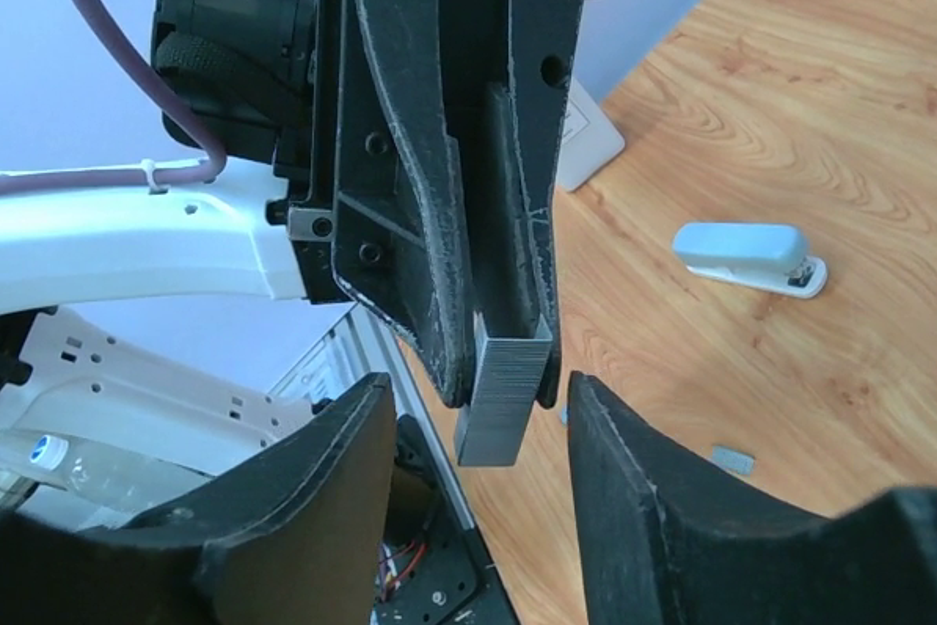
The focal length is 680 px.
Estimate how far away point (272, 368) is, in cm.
83.5
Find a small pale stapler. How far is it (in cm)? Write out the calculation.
Location: (752, 256)
Endpoints: (675, 236), (825, 268)
Size in the image = √((825 − 675)² + (268 − 236)²) = 153 px
Real size ≈ 10.4 cm
Distance = focal length × real size / size in the image = 680 × 10.4 / 153 = 46.2 cm
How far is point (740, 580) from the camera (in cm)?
4.7
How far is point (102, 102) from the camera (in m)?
0.601
